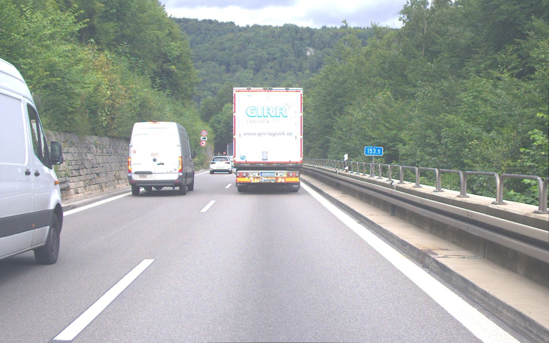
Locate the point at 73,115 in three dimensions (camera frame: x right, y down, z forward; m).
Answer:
(-6.88, -1.80, 33.77)

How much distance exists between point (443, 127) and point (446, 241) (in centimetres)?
3248

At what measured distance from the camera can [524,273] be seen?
11182mm

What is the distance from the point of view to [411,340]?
26.4 ft

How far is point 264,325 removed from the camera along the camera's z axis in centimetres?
861

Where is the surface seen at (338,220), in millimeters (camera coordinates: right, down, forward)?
(1487, 1172, 21956)

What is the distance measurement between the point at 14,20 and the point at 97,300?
2671cm

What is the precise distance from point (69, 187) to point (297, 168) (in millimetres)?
9212

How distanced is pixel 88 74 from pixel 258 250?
21.8 meters

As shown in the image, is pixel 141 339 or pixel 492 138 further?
pixel 492 138

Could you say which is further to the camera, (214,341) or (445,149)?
(445,149)

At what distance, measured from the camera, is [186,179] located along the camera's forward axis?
3308 cm

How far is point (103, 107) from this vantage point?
40.4 m

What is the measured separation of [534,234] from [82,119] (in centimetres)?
2701

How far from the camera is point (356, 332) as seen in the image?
27.5 feet

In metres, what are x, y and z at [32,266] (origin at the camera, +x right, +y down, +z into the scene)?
(-2.91, 1.18, 11.86)

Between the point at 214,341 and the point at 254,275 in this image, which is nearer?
the point at 214,341

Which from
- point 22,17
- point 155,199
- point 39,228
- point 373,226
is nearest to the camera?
point 39,228

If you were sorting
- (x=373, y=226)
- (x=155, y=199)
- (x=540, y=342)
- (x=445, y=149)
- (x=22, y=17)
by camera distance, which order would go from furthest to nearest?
1. (x=445, y=149)
2. (x=22, y=17)
3. (x=155, y=199)
4. (x=373, y=226)
5. (x=540, y=342)

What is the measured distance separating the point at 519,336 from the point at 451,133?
36.9m

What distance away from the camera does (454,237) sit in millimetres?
15570

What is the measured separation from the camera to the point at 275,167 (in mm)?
38873

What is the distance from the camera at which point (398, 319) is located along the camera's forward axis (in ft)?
29.9
